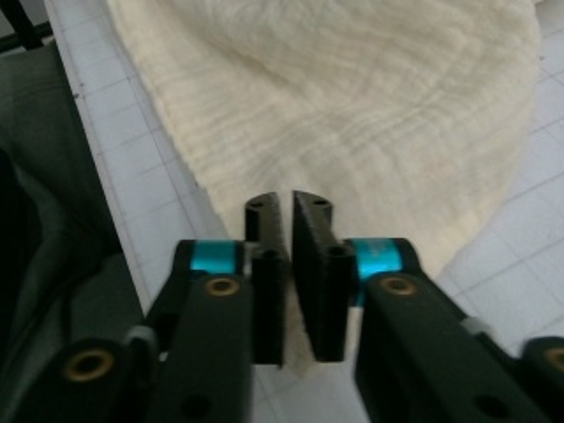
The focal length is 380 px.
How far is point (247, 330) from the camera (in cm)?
5.7
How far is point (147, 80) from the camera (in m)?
0.180
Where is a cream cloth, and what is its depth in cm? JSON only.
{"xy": [349, 101], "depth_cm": 15.6}
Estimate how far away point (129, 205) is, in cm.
15.3
